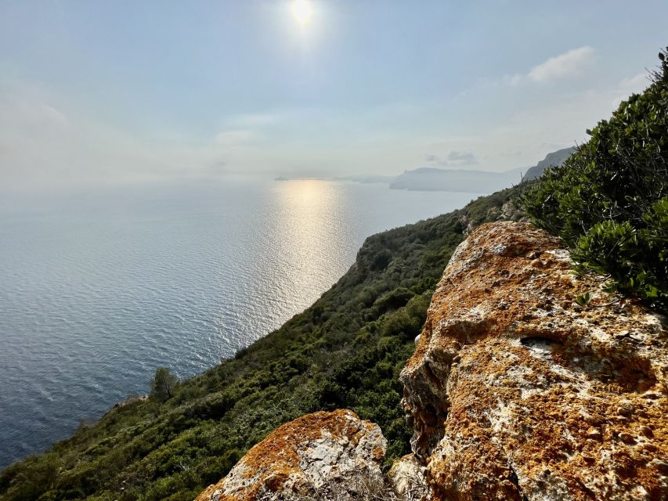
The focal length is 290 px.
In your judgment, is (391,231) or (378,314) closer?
(378,314)

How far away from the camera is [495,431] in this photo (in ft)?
11.3

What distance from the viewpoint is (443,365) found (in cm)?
534

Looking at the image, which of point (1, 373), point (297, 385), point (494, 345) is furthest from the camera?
point (1, 373)

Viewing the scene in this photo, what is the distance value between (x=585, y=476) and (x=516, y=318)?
2556 mm

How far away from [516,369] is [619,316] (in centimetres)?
162

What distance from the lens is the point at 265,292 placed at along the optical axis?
79875 millimetres

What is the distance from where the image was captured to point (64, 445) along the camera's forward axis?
33312 millimetres

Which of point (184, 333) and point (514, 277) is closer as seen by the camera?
point (514, 277)

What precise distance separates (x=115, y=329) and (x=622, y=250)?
266ft

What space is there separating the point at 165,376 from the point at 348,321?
2818cm

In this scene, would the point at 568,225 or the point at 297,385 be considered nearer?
the point at 568,225

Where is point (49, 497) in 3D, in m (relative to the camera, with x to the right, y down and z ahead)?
(-18.26, 15.87, 18.64)

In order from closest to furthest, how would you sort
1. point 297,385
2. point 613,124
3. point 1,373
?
point 613,124, point 297,385, point 1,373

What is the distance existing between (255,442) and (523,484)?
14650 millimetres

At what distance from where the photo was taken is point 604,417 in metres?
3.04

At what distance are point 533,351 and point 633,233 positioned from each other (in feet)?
7.57

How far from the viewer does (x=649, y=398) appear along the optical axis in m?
3.12

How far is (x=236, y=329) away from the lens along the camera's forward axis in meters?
64.3

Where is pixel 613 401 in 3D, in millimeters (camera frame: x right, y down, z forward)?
(3101, 1672, 3219)

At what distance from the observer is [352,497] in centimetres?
442

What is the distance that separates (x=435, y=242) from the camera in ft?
145

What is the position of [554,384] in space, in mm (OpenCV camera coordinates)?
(2796, 1706, 3688)
